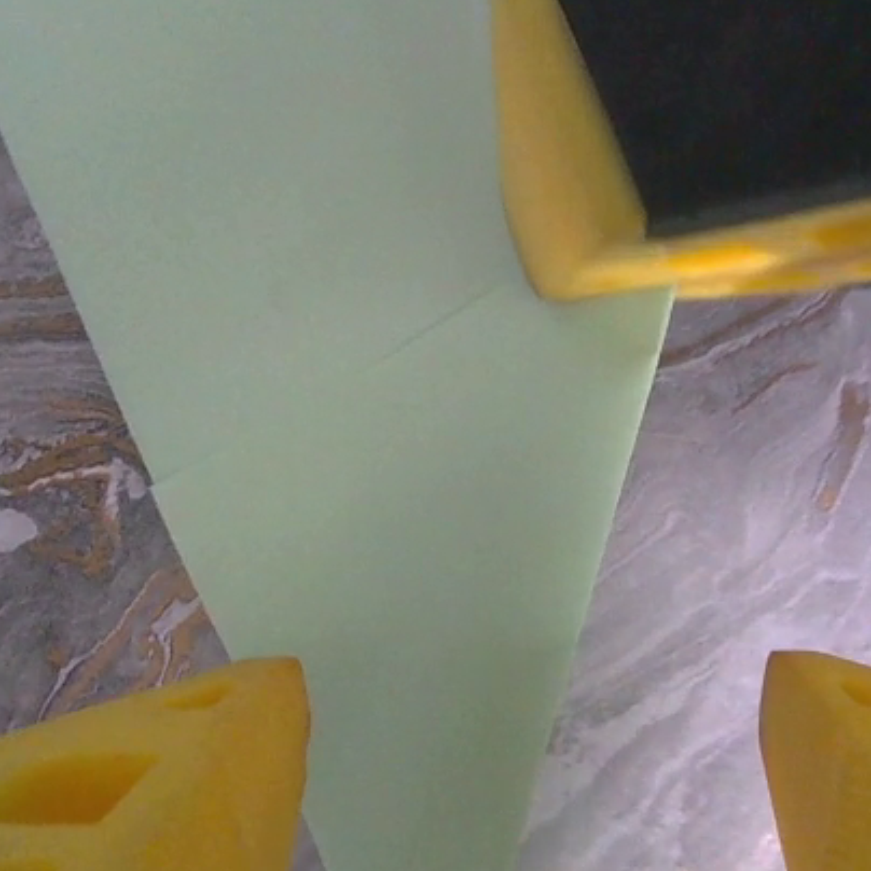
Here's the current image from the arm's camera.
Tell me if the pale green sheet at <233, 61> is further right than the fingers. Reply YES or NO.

NO

